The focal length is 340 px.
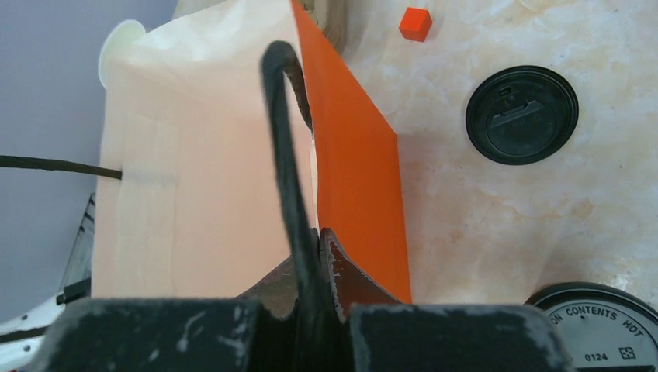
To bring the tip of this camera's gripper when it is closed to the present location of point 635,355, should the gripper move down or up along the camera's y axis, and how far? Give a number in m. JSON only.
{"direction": "down", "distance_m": 0.075}

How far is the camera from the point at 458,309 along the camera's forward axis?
0.034 m

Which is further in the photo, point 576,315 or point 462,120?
point 462,120

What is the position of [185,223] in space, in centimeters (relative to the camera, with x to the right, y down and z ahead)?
(-10.8, 2.6, 24.9)

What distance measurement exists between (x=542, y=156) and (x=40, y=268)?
0.839 metres

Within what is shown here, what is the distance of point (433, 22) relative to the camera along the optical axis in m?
0.383

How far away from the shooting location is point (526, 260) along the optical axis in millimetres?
319

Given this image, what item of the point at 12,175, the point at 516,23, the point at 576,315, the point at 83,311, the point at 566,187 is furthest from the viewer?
the point at 12,175

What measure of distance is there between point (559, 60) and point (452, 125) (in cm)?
11.3

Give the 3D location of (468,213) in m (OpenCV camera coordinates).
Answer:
(0.144, 0.026, 0.346)

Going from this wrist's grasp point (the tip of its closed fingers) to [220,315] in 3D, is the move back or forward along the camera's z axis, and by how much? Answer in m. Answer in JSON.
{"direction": "back", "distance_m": 0.116}

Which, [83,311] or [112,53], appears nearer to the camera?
[83,311]

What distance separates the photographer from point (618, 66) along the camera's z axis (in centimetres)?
30.1

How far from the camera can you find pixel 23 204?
57.5 cm

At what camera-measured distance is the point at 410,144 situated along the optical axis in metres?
0.382

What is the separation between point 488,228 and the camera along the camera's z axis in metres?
0.337

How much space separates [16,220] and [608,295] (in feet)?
2.639

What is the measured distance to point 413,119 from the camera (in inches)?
15.08

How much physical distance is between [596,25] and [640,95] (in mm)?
78

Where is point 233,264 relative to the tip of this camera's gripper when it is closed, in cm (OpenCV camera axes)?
(-7.5, 4.3, 12.9)

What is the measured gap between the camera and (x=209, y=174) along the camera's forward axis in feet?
0.868

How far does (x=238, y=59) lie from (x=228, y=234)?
0.458 ft

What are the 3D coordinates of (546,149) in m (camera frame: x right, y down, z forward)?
(0.200, -0.036, 0.306)

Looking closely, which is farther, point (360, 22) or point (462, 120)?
point (360, 22)

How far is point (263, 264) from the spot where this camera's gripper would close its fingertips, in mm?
169

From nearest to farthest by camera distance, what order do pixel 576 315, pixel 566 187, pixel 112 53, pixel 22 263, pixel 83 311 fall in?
pixel 83 311
pixel 576 315
pixel 566 187
pixel 112 53
pixel 22 263

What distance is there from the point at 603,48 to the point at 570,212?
15.6 centimetres
